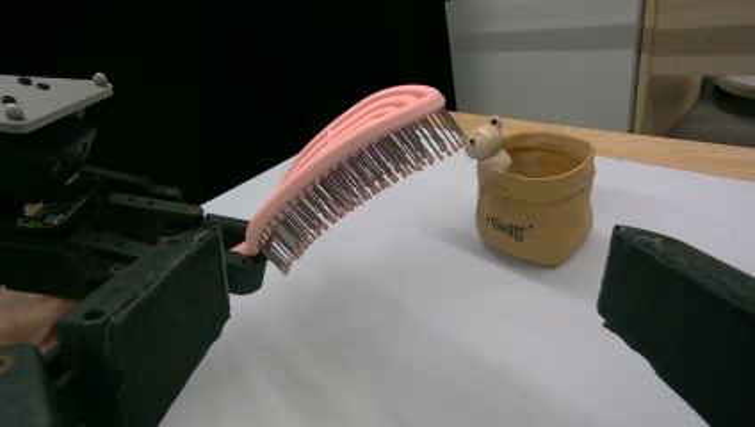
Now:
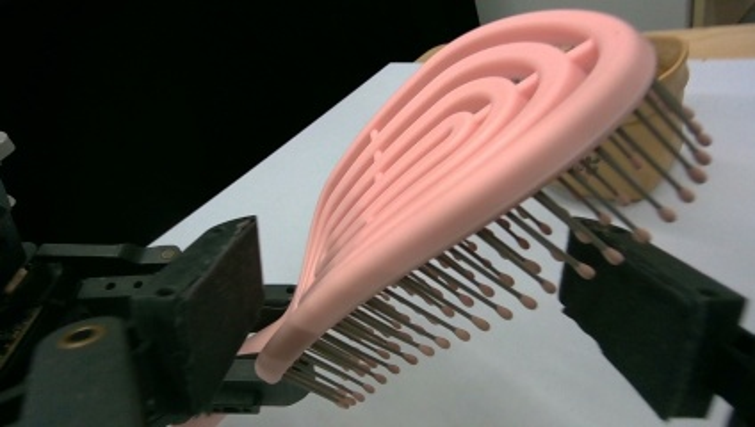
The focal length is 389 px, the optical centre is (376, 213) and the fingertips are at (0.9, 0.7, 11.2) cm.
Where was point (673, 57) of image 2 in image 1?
[585, 155]
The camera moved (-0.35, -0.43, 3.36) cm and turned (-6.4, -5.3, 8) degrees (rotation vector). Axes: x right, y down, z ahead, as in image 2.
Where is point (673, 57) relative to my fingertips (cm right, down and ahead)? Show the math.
Match in image 1: (585, 155)
Lens distortion: small
Without the rotation = (585, 155) rotated by (6.4, 5.3, -8) degrees = (626, 71)
Disparity in x = 626 - 673 = -47 px
Pixels from centre = 626 - 376 = 250 px
Depth = (focal length · move right - pixels from centre · move ahead) / disparity = (389 · (-0.35) - 250 · 3.36) / (-47) = (-136.15 - 840) / (-47) = -976.15 / (-47) = 20.8 cm
Right of the camera ≈ 16.1 cm
Down from the camera ≈ -8.4 cm
Offset = (right, down, depth) - fingertips = (16.1, -8.4, 20.8) - (0.9, 0.7, 11.2) = (15.2, -9.1, 9.6) cm
Would the fingertips close on that exact spot? no
